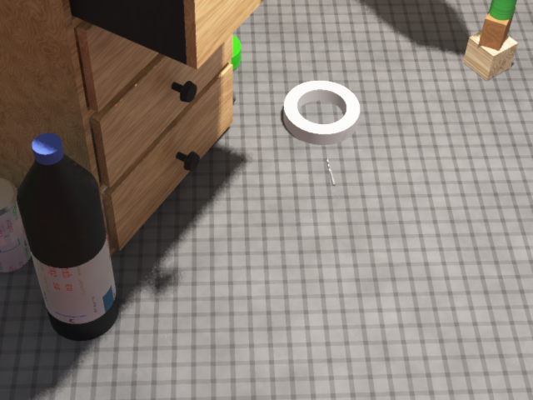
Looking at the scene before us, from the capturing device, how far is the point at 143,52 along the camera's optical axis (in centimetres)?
106.8

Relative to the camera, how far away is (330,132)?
136.6 cm

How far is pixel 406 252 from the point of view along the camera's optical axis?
1.26 metres

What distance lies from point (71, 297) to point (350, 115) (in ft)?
1.73

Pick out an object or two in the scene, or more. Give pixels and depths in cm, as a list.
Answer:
- cube (489, 57): 145.3 cm
- bottle (68, 242): 100.3 cm

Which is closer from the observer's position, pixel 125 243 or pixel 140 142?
pixel 140 142

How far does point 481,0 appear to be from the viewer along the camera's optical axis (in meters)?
1.62

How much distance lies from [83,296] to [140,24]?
35.2 centimetres

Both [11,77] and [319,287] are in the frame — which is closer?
[11,77]

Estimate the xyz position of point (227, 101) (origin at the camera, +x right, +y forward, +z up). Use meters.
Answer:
(-0.056, 1.343, 0.143)

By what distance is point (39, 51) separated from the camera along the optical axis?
987mm

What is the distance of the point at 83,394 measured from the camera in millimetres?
1109

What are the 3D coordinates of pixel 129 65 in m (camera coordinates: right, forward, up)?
(-0.155, 1.052, 0.153)

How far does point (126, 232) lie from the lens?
1.23 meters

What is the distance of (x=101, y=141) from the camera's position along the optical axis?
1072mm

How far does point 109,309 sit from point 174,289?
10.1 centimetres

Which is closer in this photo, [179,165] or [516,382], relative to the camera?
[516,382]

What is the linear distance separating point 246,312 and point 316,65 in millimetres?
485
